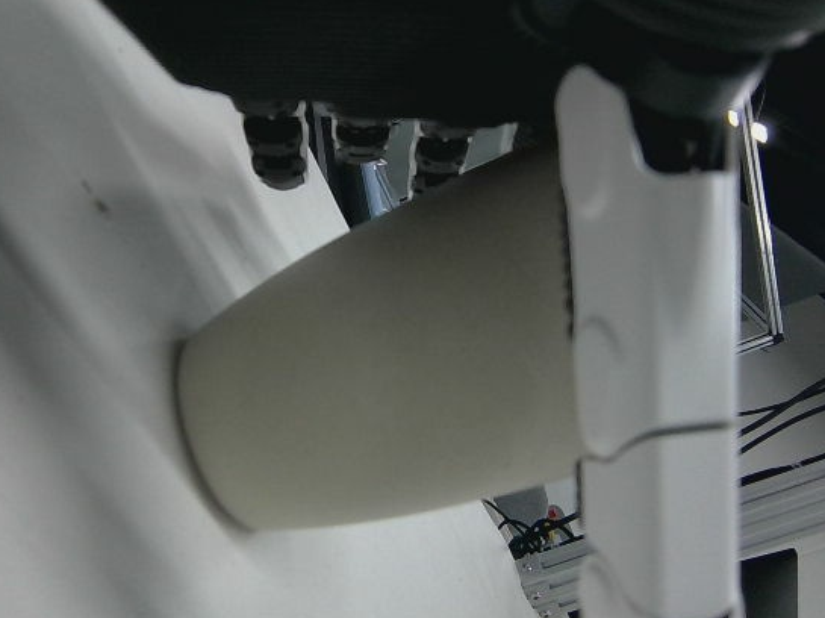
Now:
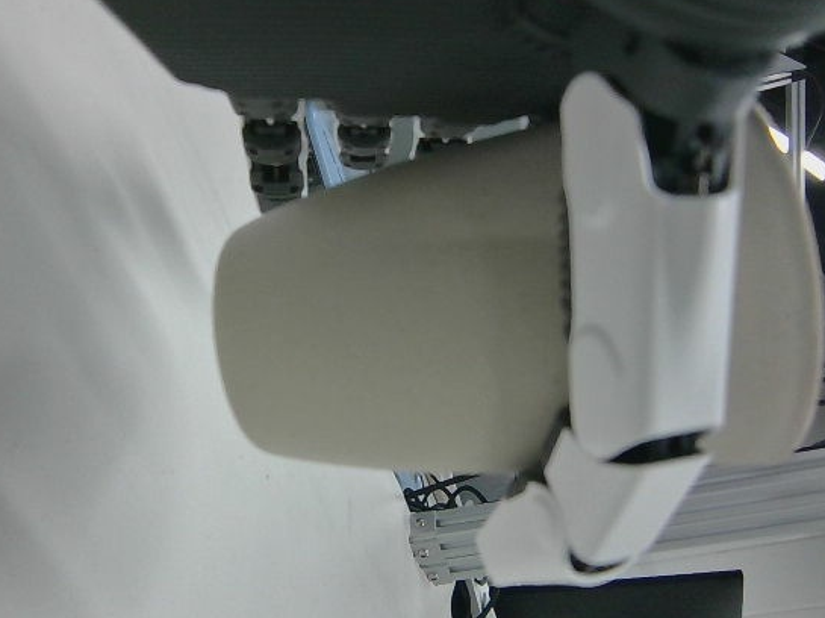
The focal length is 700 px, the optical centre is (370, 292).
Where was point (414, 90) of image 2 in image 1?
on the gripper
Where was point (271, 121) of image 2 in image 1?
on the gripper
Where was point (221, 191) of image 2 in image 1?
hidden
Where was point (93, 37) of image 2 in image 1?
[302, 225]
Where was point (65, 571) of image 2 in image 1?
out of view
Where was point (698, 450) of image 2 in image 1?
on the gripper
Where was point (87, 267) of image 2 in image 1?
hidden
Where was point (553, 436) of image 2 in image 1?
on the gripper
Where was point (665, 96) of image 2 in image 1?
on the gripper
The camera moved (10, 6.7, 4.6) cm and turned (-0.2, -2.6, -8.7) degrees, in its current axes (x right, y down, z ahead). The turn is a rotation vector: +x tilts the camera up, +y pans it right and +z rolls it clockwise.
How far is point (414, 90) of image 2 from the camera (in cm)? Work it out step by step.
In image 1: it moves with the camera, so can't triangulate
Estimated depth ≈ 9.4 cm
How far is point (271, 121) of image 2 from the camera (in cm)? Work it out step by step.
In image 1: it moves with the camera, so can't triangulate
Estimated depth ≈ 15.9 cm
